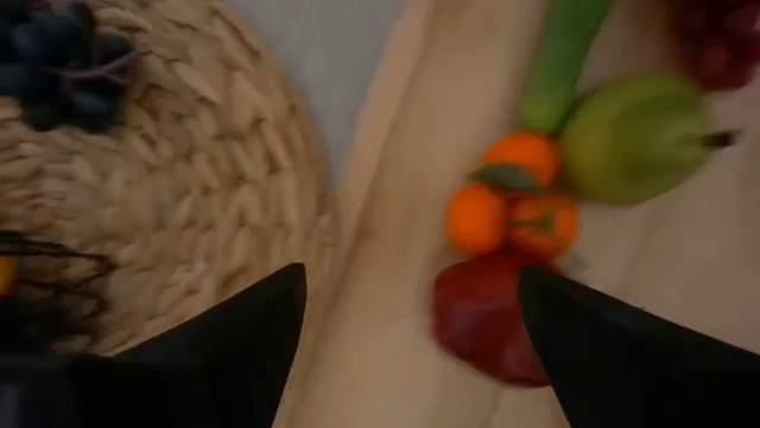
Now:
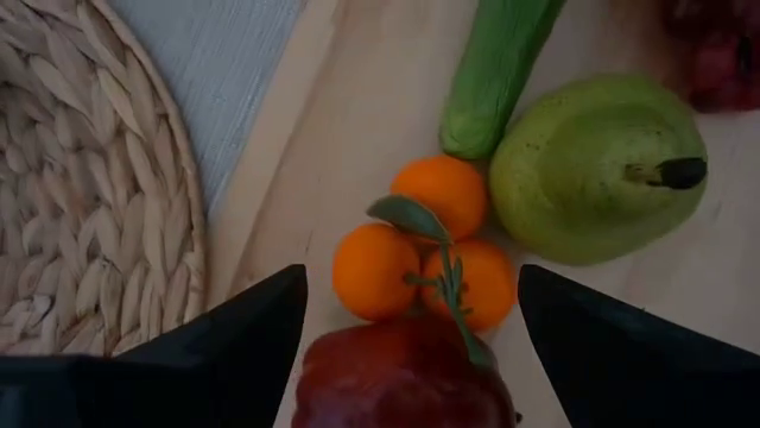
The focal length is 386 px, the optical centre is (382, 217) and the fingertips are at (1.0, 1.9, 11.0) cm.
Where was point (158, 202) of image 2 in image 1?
[294, 177]
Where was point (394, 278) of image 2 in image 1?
[496, 222]
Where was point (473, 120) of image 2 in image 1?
[549, 106]
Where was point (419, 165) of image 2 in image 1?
[509, 140]
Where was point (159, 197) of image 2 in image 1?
[295, 174]
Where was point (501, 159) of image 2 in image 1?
[572, 134]
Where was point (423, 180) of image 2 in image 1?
[515, 151]
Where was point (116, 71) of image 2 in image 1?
[249, 73]
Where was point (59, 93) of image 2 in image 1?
[204, 92]
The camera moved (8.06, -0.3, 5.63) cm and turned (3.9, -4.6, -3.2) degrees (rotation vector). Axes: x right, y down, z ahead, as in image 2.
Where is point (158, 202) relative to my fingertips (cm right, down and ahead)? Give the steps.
Match in image 1: (294, 177)
Lens distortion: small
Without the rotation = (294, 177) rotated by (-3.9, 4.6, 3.2) degrees = (328, 200)
Parallax in x = 328 − 158 = 170 px
Pixels from centre = 328 − 382 = -54 px
Depth = (focal length × move right − pixels from centre × move ahead) ÷ parallax = (386 × 8.06 − (-54) × 5.63) ÷ 170 = (3111.16 − (-304.02)) ÷ 170 = 3415.18 ÷ 170 = 20.1 cm
Right of the camera = (x − centre x) × depth ÷ focal length = (158 − 382) × 20.1 ÷ 386 = -11.7 cm
Down from the camera = (y − centre y) × depth ÷ focal length = (202 − 217) × 20.1 ÷ 386 = -0.8 cm
From the fingertips = (right, down, depth) − fingertips = (-11.7, -0.8, 20.1) − (1.0, 1.9, 11.0) = (-12.7, -2.7, 9.1) cm
Between the fingers? no
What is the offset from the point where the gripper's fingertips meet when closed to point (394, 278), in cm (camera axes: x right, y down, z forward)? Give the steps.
Match in image 1: (496, 222)
Lens distortion: small
Without the rotation = (496, 222) rotated by (-3.9, 4.6, 3.2) degrees = (530, 256)
Parallax in x = 530 − 394 = 136 px
Pixels from centre = 530 − 382 = 148 px
Depth = (focal length × move right − pixels from centre × move ahead) ÷ parallax = (386 × 8.06 − 148 × 5.63) ÷ 136 = (3111.16 − 833.24) ÷ 136 = 2277.92 ÷ 136 = 16.7 cm
Right of the camera = (x − centre x) × depth ÷ focal length = (394 − 382) × 16.7 ÷ 386 = 0.5 cm
Down from the camera = (y − centre y) × depth ÷ focal length = (278 − 217) × 16.7 ÷ 386 = 2.6 cm
From the fingertips = (right, down, depth) − fingertips = (0.5, 2.6, 16.7) − (1.0, 1.9, 11.0) = (-0.5, 0.7, 5.7) cm
Between the fingers? no
